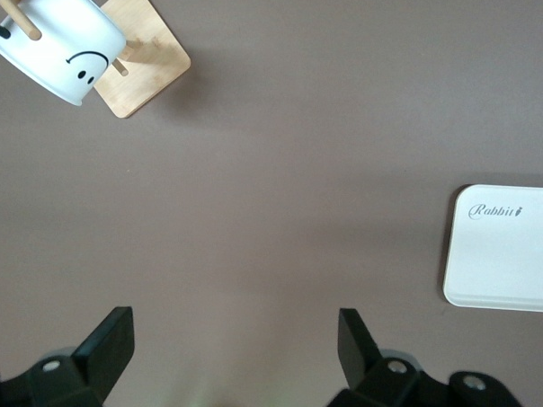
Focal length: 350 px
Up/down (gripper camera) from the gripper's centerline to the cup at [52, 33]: up
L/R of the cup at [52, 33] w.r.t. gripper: left
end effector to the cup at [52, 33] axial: 15.7 centimetres
